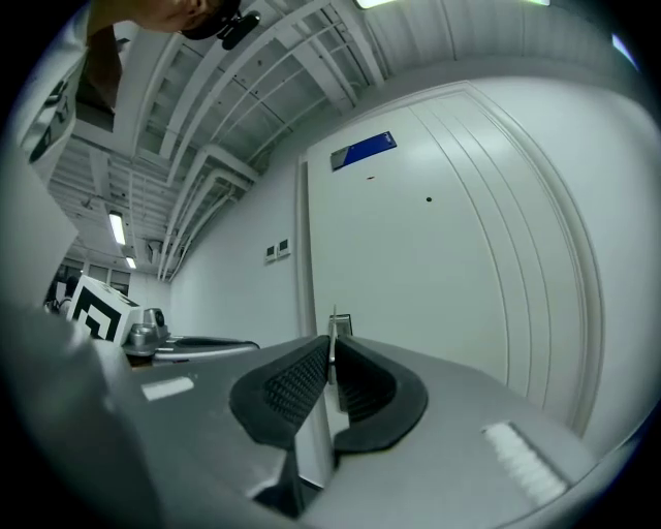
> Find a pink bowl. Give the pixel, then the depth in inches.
Not in frame
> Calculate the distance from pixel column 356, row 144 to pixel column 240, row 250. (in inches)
38.6 inches
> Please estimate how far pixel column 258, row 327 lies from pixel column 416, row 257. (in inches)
31.8 inches
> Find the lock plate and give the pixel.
column 343, row 325
